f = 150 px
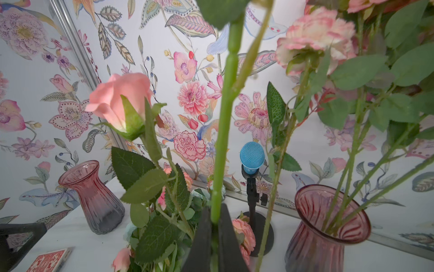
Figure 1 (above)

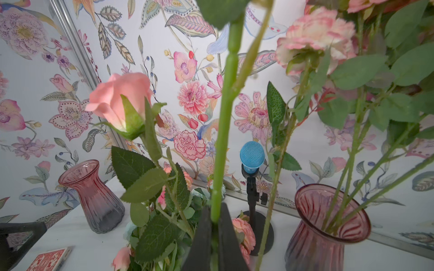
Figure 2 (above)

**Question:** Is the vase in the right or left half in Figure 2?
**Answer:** Left.

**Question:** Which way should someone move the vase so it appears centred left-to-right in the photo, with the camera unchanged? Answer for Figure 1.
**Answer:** Right.

